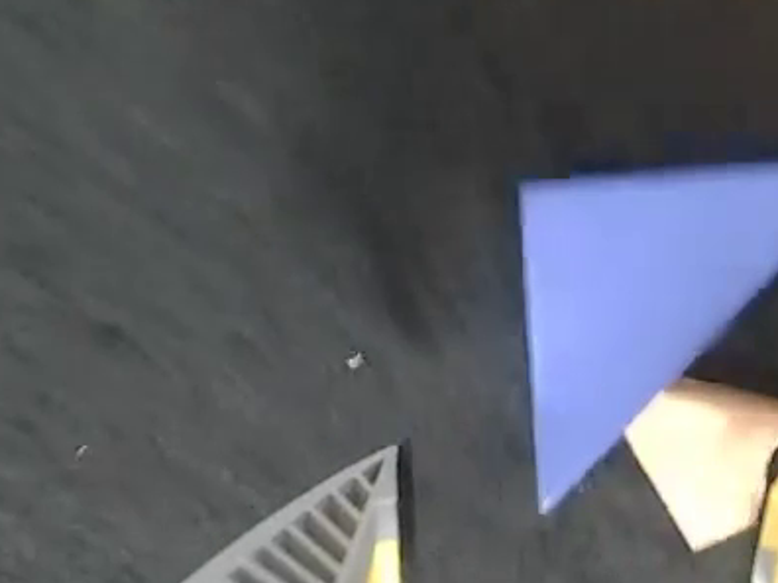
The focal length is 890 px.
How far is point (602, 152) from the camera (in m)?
0.133
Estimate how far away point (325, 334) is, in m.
0.151
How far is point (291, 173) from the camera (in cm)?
14.2
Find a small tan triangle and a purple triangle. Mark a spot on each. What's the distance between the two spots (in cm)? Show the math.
Small tan triangle: at (704, 438), depth ≈ 14.1 cm
Purple triangle: at (643, 262), depth ≈ 13.0 cm
Difference across the image ≈ 2.9 cm
Depth difference = 14.1 − 13.0 = 1.1 cm
Distance = √(difference across the image² + depth difference²) = √(2.9² + 1.1²) = 3.1 cm
